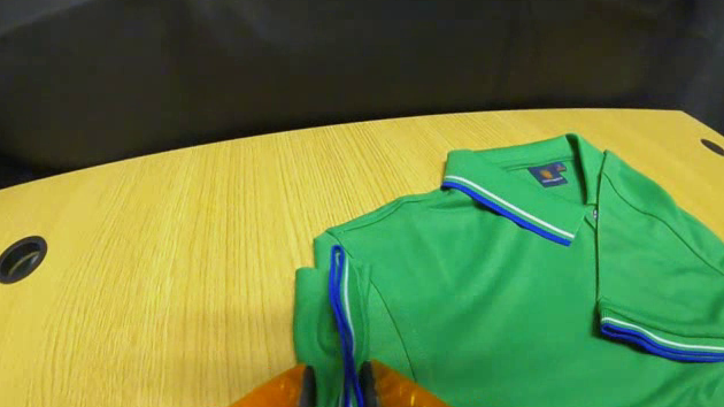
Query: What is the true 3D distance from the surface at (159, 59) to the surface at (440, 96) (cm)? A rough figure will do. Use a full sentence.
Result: The direct distance between the surface at (159, 59) and the surface at (440, 96) works out to 27 cm.
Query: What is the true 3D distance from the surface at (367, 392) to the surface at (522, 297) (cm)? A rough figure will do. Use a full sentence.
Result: The direct distance between the surface at (367, 392) and the surface at (522, 297) works out to 10 cm.
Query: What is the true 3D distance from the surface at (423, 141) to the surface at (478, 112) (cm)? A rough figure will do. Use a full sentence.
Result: The direct distance between the surface at (423, 141) and the surface at (478, 112) works out to 11 cm.
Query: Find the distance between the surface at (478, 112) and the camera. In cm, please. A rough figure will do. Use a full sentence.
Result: Seen from the camera, the surface at (478, 112) lies at a depth of 37 cm.
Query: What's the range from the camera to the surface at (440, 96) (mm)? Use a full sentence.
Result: From the lens, the surface at (440, 96) is about 354 mm away.
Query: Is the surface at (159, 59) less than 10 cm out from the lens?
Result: no
